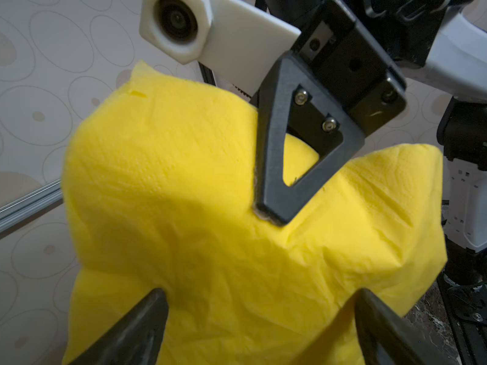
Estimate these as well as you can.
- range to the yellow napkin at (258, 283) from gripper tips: 1.5cm
